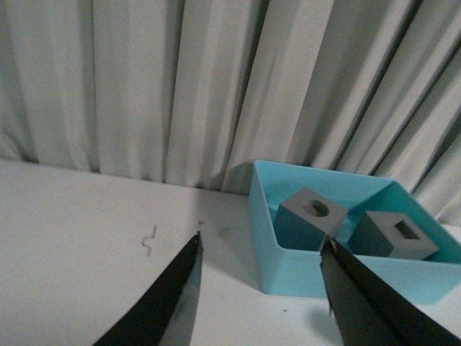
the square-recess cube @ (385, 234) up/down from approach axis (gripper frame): 10 inches down.
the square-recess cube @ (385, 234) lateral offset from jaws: 10 inches to the right.
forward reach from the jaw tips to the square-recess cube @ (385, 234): 11 inches.
